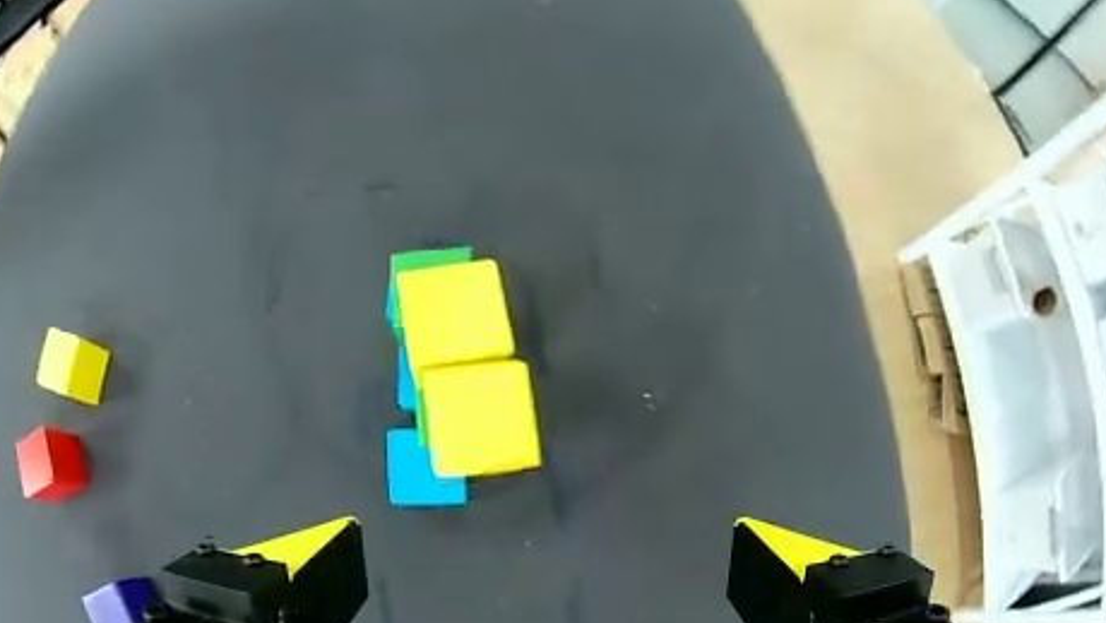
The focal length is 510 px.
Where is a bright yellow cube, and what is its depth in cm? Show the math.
Pixel: (450, 306)
Endpoints: (402, 331), (505, 308)
Apparent size = sqrt((505 - 402)^2 + (331 - 308)^2) = 106 px
True size ≈ 3.2 cm
Distance = focal length * true size / apparent size = 510 * 3.2 / 106 = 15.4 cm
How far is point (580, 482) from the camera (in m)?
0.226
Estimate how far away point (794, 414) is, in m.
0.256
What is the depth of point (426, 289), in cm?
14.9
